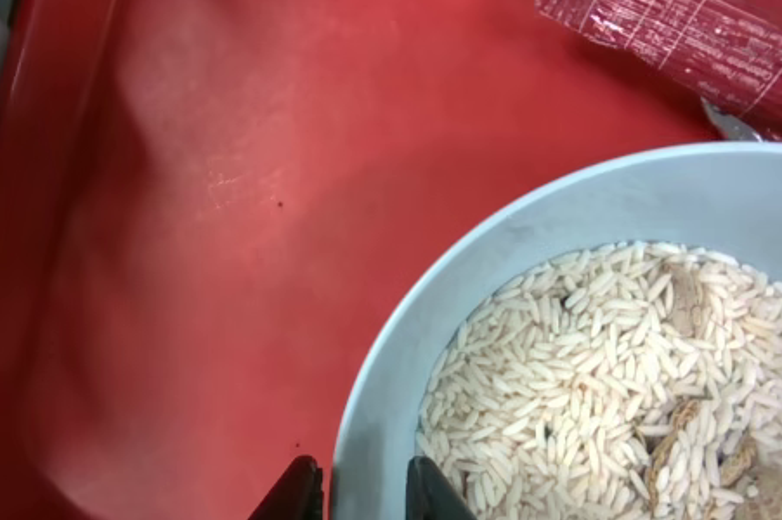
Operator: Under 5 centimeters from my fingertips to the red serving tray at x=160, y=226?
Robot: No.
